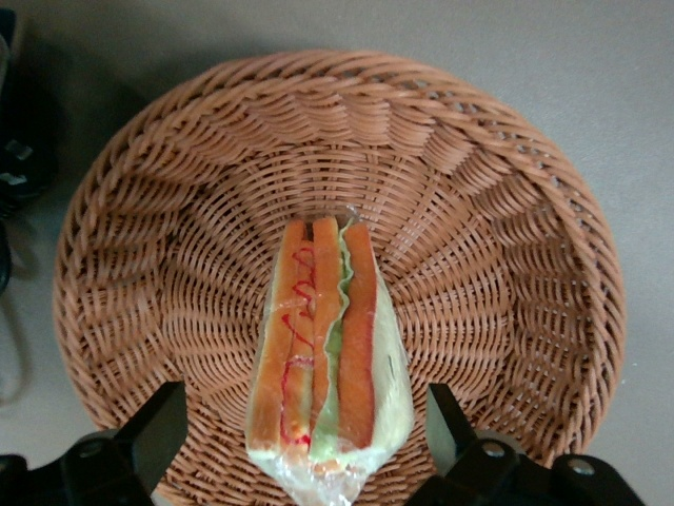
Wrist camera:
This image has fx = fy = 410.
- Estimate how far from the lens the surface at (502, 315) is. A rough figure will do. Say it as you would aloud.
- twenty-four centimetres
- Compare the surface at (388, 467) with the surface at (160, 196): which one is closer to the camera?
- the surface at (160, 196)
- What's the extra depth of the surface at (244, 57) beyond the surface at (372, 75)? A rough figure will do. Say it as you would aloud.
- five centimetres
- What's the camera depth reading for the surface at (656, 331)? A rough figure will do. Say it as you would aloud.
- twenty-five centimetres
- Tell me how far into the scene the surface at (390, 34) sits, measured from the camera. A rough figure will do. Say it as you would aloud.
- twenty-one centimetres
